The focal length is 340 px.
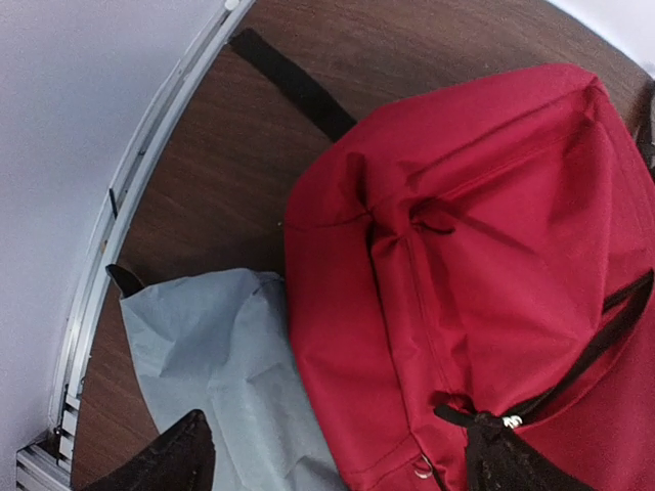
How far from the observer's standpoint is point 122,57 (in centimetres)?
20.3

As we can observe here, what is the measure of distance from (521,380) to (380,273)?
114mm

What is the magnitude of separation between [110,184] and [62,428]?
0.756ft

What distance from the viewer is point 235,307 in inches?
6.73

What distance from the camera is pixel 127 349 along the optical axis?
0.741 ft

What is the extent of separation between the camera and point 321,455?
0.181m

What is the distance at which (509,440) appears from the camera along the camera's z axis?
2.79 inches

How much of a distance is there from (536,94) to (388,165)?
0.130m

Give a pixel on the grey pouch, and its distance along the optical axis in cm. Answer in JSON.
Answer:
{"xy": [206, 349], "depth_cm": 17.1}

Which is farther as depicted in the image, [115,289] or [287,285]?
[115,289]

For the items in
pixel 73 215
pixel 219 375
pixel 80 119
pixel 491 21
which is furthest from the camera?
pixel 491 21

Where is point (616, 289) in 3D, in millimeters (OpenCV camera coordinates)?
(239, 29, 226)

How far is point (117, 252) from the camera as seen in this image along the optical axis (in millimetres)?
234

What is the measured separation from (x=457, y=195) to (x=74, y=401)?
0.344m

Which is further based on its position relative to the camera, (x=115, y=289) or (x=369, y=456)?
(x=115, y=289)

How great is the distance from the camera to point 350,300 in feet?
0.588

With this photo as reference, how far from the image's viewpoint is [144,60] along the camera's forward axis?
23.0cm

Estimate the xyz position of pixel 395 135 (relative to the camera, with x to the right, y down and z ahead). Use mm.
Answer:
(30, -60, 164)
